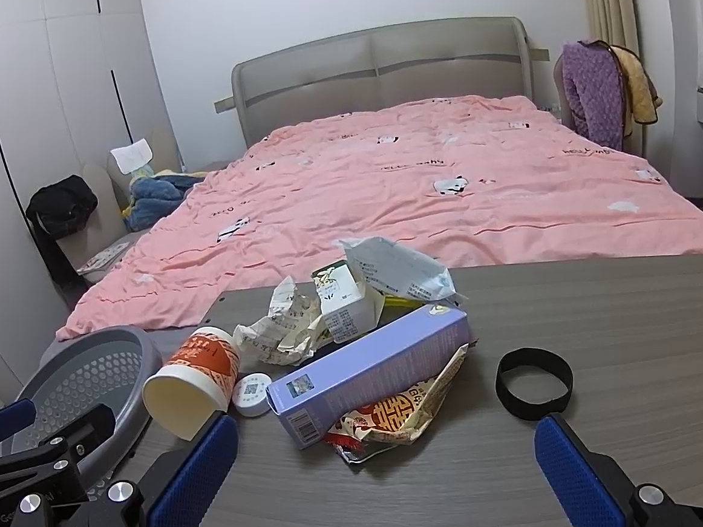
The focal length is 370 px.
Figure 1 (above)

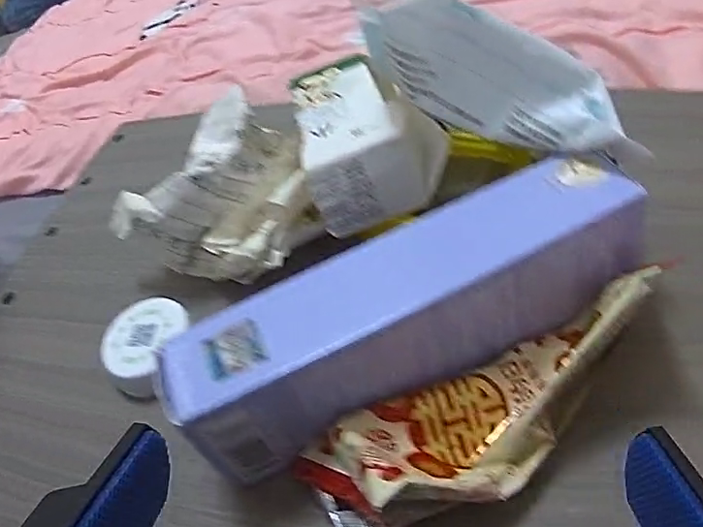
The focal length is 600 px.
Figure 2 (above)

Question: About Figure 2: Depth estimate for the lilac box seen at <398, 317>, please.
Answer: Approx. 0.153 m

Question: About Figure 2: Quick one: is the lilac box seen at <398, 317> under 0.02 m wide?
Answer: Nope

